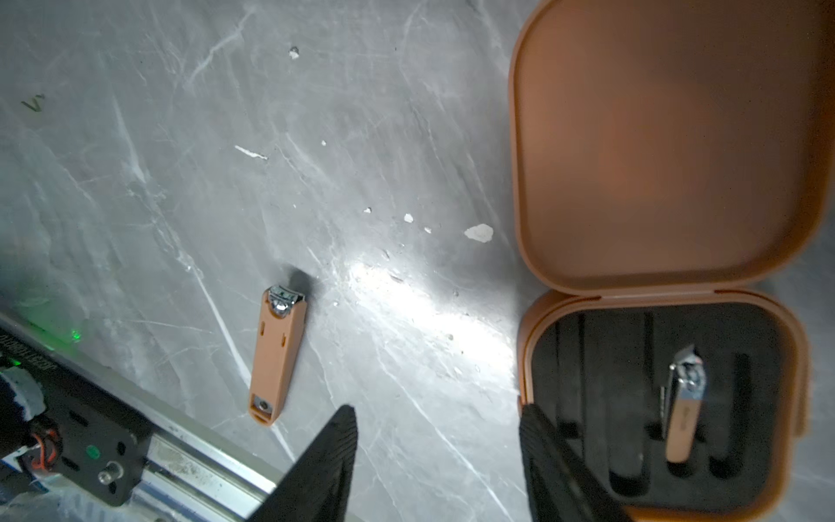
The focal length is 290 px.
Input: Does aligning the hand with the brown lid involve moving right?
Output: Yes
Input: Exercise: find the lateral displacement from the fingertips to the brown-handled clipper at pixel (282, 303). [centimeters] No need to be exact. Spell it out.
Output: Left by eight centimetres
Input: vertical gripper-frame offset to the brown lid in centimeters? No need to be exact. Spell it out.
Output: Up by nine centimetres
